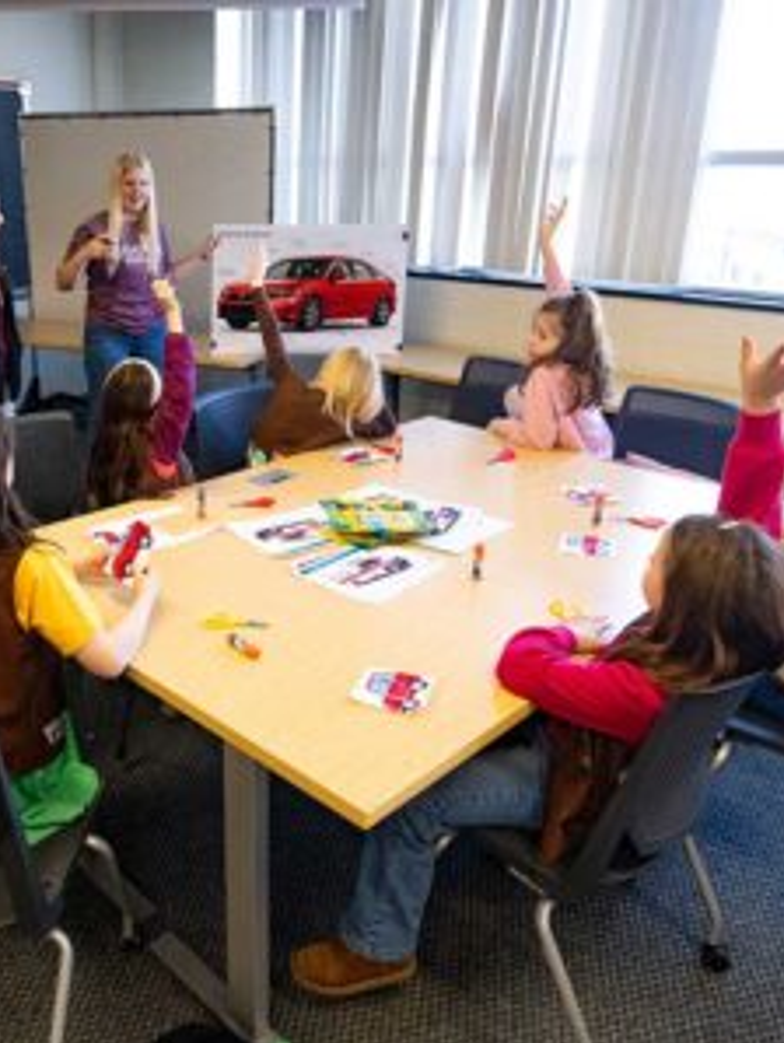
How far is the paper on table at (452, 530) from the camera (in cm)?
207.6
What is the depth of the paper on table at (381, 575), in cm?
179.1
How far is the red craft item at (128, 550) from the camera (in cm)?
171.4
